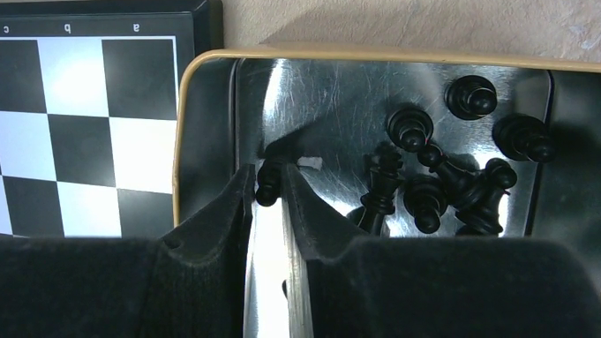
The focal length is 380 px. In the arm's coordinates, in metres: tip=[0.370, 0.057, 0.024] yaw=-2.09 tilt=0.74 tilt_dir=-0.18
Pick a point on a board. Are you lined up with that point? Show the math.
Board: pixel (34, 84)
Going straight down, the gripper lands at: (271, 168)
Offset right in the picture ≈ -0.101 m
Offset up in the picture ≈ 0.032 m
Picture right, in the arm's axes = (cos(yaw), sin(yaw)) = (cos(-2.09), sin(-2.09)) = (-0.496, -0.868)
Picture up, in the arm's axes = (-sin(yaw), cos(yaw)) = (0.868, -0.496)
Move = offset right × picture right + offset up × picture up = -0.101 × (-0.496, -0.868) + 0.032 × (0.868, -0.496) = (0.078, 0.072) m
Target = tip + move = (0.370, 0.057) + (0.078, 0.072) = (0.448, 0.129) m
Length of the move = √(0.078² + 0.072²) = 0.106 m
Lined up (within 0.02 m)? 0.106 ≥ 0.02, so no
